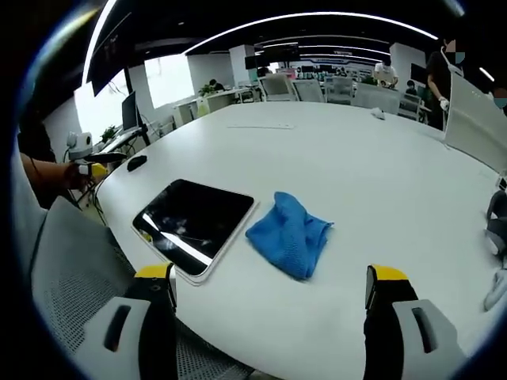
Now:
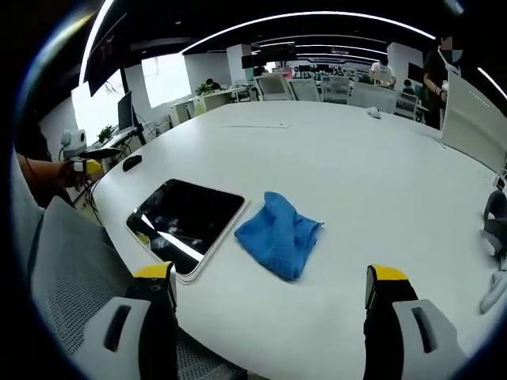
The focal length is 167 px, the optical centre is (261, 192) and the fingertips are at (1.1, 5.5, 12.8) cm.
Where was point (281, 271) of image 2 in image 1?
[293, 271]
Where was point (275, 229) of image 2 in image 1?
[286, 230]
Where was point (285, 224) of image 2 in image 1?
[296, 224]
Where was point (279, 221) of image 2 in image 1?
[290, 221]
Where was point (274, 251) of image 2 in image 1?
[286, 251]
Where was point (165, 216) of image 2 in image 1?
[172, 217]
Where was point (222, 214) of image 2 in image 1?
[231, 215]
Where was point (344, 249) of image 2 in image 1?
[353, 249]
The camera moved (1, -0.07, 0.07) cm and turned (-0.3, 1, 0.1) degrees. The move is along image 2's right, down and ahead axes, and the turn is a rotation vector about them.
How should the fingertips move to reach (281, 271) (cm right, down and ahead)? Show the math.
In image 1: (293, 271)
Lens distortion: small
With the camera's turn undone = (293, 271) rotated by (0.3, -1, -0.1) degrees = (290, 270)
Parallax in x = 290 - 281 = 9 px, too small to triangulate
Estimated depth ≈ 16.3 cm
Right of the camera ≈ 2.1 cm
Down from the camera ≈ 8.5 cm
From the fingertips = (right, down, depth) - fingertips = (2.1, 8.5, 16.3) - (1.1, 5.5, 12.8) = (1.0, 3.0, 3.5) cm
Is that point where the fingertips would close? no
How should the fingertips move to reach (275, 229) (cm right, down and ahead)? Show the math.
In image 1: (286, 230)
Lens distortion: small
With the camera's turn undone = (286, 230) rotated by (0.3, -1, -0.1) degrees = (283, 229)
Parallax in x = 283 - 275 = 8 px, too small to triangulate
Estimated depth ≈ 19.4 cm
Right of the camera ≈ 1.6 cm
Down from the camera ≈ 4.5 cm
From the fingertips = (right, down, depth) - fingertips = (1.6, 4.5, 19.4) - (1.1, 5.5, 12.8) = (0.5, -1.0, 6.6) cm
Is that point where the fingertips would close? no
